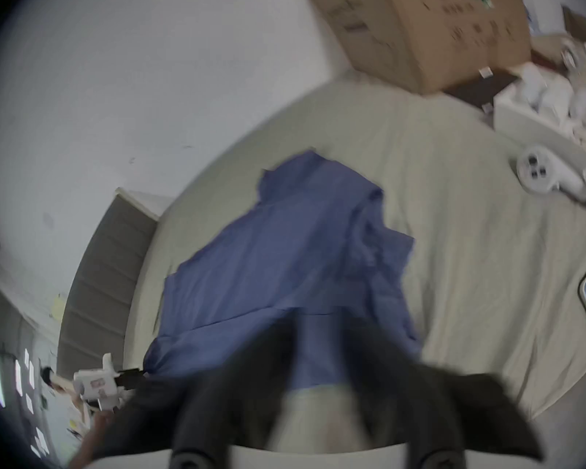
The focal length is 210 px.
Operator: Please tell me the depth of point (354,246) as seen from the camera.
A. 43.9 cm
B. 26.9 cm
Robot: B.
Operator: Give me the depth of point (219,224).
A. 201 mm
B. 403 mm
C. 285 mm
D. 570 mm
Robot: D.
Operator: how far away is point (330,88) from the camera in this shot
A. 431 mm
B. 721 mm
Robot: B.
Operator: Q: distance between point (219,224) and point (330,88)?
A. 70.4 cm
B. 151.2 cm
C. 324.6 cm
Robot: A.
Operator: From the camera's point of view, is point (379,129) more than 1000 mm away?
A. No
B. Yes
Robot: A.
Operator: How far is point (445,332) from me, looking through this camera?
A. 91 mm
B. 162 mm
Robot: B.
